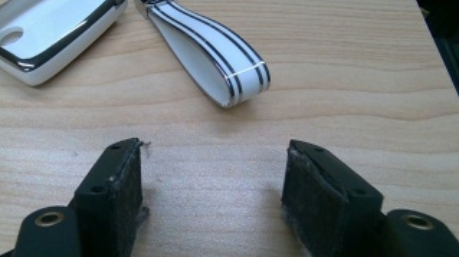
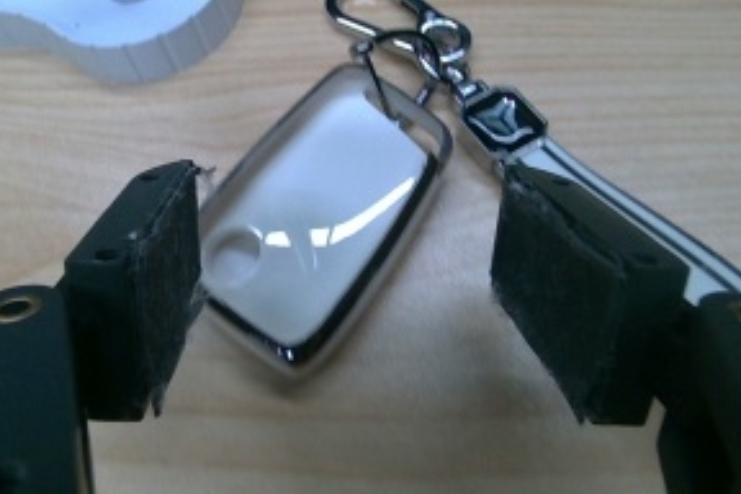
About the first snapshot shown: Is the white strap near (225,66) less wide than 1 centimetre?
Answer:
no
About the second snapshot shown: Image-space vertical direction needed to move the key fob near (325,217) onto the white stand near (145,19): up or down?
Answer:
up
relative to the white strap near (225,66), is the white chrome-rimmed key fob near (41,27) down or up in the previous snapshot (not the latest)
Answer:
up
